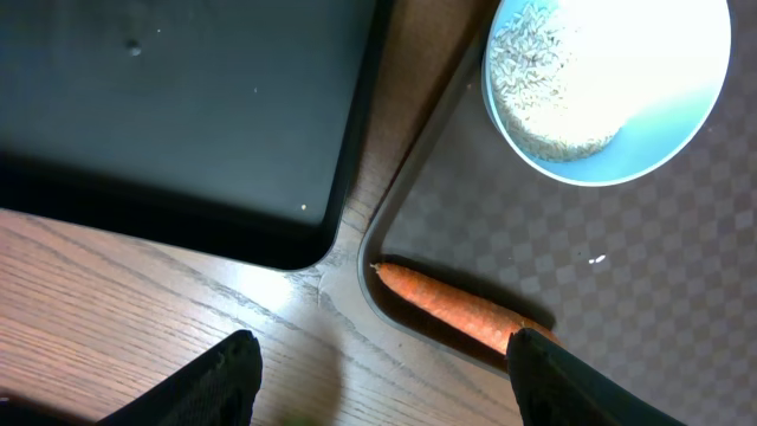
Q1. Does the pale blue bowl at column 662, row 130 come before or after the image centre in a right-to-left scan?
A1. Before

Q2. Which direction, left or right, would a camera pan that heads away from the pale blue bowl at column 662, row 130?
A2. Left

Q3. In a per-half count of items, which half's total, left or right, does the black tray at column 178, row 107 not add to?
A3. Right

